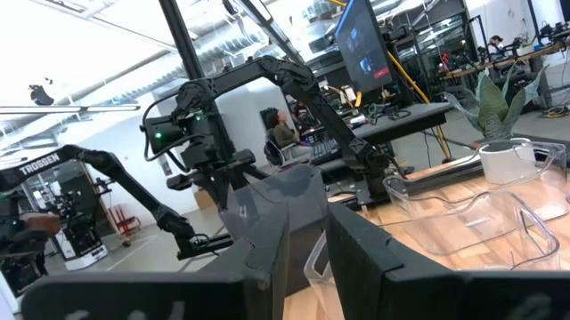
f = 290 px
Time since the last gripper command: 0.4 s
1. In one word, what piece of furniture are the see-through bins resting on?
Table
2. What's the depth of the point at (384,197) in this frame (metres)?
0.756 m
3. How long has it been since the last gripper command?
0.4 seconds
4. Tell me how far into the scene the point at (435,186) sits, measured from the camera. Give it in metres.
0.736 m
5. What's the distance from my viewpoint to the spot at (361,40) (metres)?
1.204 m
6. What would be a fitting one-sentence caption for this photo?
A robot's gripper points toward clear bins in a busy robotics workspace, with black robot arms nearby.
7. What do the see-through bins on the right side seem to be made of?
Clear plastic
